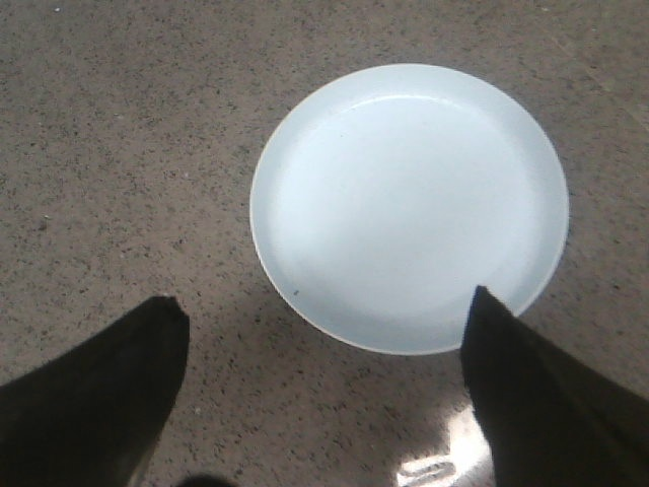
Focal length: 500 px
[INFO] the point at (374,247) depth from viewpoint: 301 mm.
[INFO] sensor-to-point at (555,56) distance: 338 mm.
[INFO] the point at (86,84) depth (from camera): 362 mm.
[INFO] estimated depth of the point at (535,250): 286 mm.
